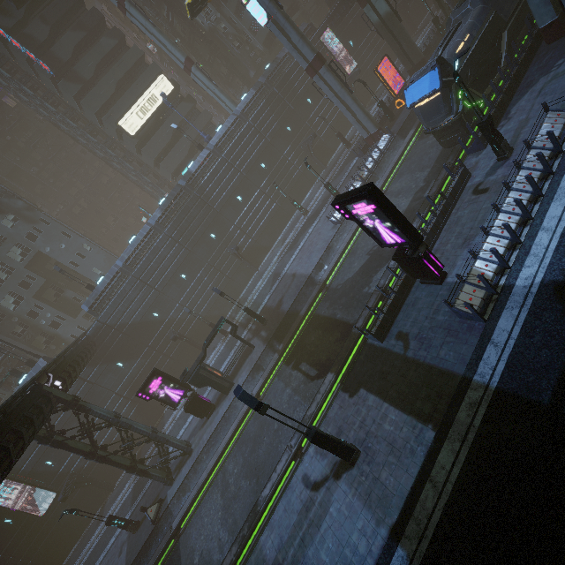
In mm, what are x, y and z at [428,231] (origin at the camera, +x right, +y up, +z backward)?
(7568, 2629, -14633)

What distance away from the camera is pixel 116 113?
132ft

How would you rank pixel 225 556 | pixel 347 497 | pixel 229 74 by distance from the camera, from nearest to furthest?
pixel 347 497 < pixel 225 556 < pixel 229 74

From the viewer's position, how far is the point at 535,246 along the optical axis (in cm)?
1064

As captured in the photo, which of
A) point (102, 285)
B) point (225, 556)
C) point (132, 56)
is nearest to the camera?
point (225, 556)

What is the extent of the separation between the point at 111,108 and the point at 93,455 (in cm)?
4355

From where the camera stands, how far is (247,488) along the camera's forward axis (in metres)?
16.8

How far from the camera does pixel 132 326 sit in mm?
32156

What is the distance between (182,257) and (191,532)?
25507 mm

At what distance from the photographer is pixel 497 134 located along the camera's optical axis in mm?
14062

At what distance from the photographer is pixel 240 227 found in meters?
36.8

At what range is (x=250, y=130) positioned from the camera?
120 feet

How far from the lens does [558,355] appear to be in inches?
326

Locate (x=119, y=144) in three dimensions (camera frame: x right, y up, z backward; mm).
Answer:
(-26288, 22298, -45594)

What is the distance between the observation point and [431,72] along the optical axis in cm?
1681

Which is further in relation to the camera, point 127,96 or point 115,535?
point 127,96

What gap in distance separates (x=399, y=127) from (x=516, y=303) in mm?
24305

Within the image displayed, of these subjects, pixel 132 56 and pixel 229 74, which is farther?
pixel 229 74

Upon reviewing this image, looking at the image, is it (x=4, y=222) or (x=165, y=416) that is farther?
(x=4, y=222)

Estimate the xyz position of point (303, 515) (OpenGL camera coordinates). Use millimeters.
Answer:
(858, -9624, -11688)

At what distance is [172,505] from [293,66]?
4995 centimetres

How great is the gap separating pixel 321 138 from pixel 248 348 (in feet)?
105

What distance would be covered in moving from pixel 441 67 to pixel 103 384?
4076cm
